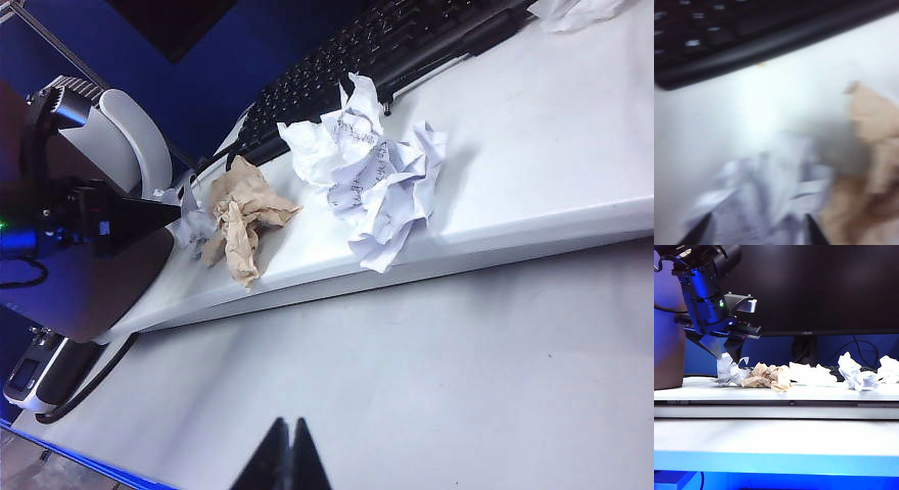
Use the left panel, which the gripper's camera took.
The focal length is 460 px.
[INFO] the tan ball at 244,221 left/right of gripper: Left.
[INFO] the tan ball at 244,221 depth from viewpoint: 353 millimetres.
